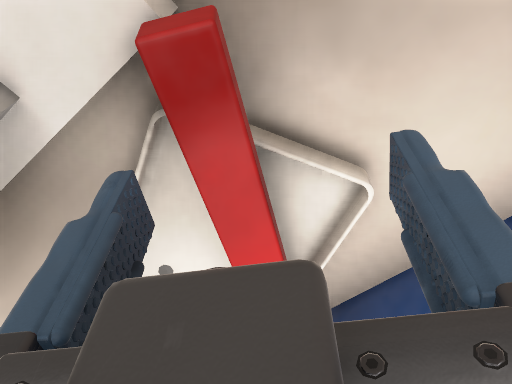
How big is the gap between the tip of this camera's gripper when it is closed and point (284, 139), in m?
0.059

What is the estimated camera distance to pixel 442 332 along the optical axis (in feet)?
0.220

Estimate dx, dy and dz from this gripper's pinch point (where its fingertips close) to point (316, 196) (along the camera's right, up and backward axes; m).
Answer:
(0.032, -0.006, -0.077)

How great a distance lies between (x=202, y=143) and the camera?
0.174 metres

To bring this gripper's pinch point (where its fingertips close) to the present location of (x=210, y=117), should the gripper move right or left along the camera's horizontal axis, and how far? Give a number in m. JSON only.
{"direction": "left", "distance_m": 0.021}

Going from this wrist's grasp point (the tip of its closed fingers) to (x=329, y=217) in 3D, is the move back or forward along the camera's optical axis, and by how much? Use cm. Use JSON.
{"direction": "forward", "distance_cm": 8.6}

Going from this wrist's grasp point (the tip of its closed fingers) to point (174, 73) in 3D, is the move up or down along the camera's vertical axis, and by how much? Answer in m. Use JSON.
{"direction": "up", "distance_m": 0.040}

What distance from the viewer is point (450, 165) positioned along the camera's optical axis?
8.90 inches

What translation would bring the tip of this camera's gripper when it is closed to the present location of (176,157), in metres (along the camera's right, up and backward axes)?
(-0.046, 0.015, -0.064)

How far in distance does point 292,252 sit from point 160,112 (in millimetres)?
124

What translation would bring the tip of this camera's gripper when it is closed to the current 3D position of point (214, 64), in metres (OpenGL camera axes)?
(-0.018, 0.043, 0.008)

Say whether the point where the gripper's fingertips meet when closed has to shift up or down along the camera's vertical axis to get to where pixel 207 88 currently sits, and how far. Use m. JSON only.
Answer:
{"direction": "up", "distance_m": 0.036}

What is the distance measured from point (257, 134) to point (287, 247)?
86mm

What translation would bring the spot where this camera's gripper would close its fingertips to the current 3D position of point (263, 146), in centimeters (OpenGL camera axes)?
(0.1, 1.8, -4.0)

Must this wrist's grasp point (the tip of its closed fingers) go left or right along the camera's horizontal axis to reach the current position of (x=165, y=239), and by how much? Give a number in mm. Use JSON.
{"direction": "left", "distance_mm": 59}

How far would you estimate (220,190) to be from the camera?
192 mm

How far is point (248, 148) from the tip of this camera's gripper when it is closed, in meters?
0.025

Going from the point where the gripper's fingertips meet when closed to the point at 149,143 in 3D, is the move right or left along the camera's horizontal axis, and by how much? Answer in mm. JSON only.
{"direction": "left", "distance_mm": 55}

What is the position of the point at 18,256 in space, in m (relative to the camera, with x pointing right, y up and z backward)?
(-0.157, -0.043, -0.270)

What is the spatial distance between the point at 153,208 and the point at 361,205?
4.70 inches
